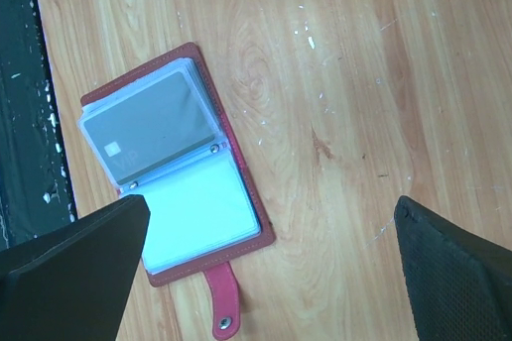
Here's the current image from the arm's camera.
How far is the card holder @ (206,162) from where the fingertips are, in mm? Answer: 168 mm
